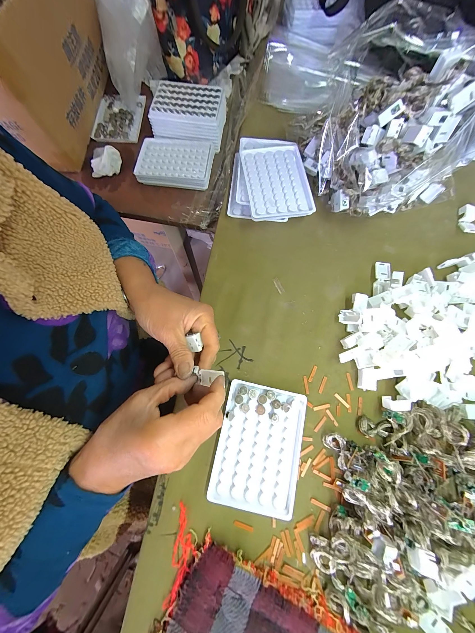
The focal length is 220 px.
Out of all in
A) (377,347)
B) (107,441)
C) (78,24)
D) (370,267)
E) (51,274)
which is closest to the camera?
(107,441)

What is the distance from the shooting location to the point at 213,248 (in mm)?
337

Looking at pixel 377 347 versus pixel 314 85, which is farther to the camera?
pixel 314 85

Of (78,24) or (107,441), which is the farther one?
(78,24)

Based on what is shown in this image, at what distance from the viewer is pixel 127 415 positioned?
0.191m

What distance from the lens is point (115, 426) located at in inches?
7.37

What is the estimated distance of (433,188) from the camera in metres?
0.339

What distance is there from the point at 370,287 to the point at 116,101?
63.6 centimetres

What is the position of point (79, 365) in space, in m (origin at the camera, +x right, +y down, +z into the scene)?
(-0.161, 0.050, 0.226)

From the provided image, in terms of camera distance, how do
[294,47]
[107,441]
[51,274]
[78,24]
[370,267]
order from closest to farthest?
[107,441] → [51,274] → [370,267] → [78,24] → [294,47]

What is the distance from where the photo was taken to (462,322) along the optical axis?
29.4cm

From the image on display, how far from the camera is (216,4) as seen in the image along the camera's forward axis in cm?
39.8

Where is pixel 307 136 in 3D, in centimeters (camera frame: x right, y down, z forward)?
(11.7, -30.0, 36.9)

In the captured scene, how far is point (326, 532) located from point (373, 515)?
2.32 inches

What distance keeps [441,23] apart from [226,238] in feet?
1.108

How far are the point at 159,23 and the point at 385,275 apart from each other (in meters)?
0.545

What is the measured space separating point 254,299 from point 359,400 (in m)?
0.187

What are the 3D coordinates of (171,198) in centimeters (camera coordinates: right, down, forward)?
(-12.3, -21.8, 41.0)

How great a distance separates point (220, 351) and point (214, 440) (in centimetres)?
10.5

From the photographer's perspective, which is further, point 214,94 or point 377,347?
point 214,94

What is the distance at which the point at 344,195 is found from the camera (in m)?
0.311

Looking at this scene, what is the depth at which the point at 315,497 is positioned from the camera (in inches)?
9.87

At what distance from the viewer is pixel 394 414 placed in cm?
25.8
